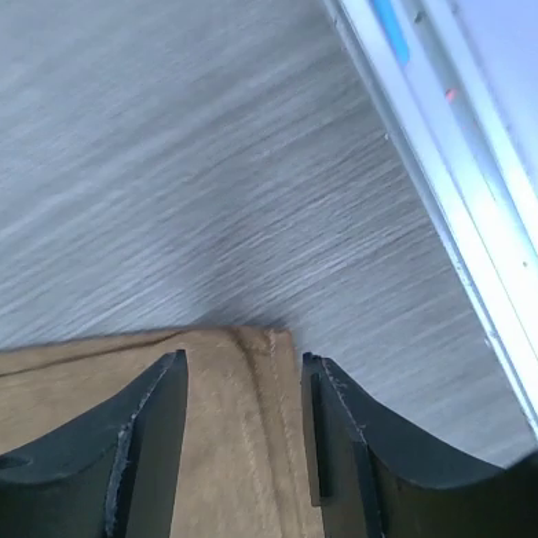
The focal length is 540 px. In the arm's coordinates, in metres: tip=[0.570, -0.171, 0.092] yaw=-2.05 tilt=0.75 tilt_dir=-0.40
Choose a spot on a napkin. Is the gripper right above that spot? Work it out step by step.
Napkin: pixel (233, 524)
Spot straight below the gripper: (261, 324)
Offset right in the picture ≈ -0.012 m
Offset up in the picture ≈ -0.091 m
Picture right, in the arm's axes = (cos(yaw), sin(yaw)) = (cos(-2.05), sin(-2.05)) = (-0.461, -0.887)
Picture up, in the arm's axes = (-sin(yaw), cos(yaw)) = (0.887, -0.461)
Move = offset right * picture right + offset up * picture up = -0.012 * (-0.461, -0.887) + (-0.091) * (0.887, -0.461) = (-0.075, 0.053) m
New position = tip + move = (0.570, -0.171) + (-0.075, 0.053) = (0.495, -0.118) m
Distance to move = sqrt((-0.075)^2 + 0.053^2) = 0.092 m
Lined up (within 0.02 m)? 0.092 >= 0.02, so no
